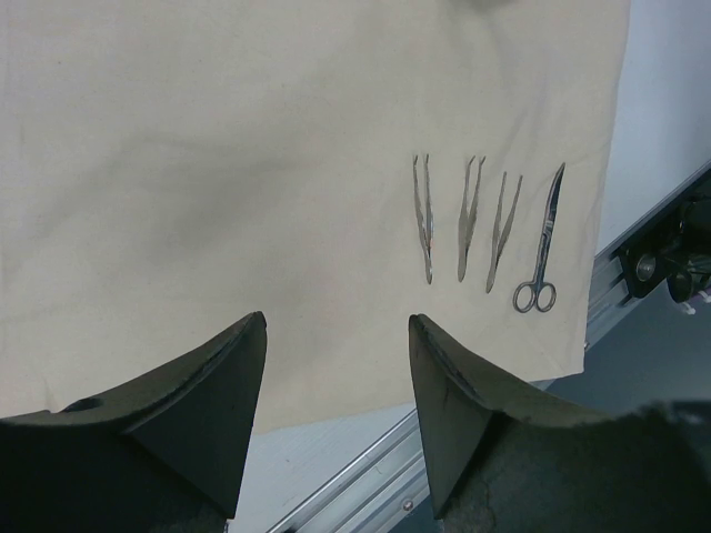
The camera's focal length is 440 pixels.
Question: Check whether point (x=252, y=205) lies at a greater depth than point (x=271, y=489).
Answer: Nope.

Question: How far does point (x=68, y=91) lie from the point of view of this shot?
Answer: 23.2 cm.

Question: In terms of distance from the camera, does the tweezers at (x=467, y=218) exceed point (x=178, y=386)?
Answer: Yep.

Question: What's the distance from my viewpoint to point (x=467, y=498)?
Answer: 7.6 cm.

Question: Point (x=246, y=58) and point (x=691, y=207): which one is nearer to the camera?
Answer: Point (x=246, y=58).

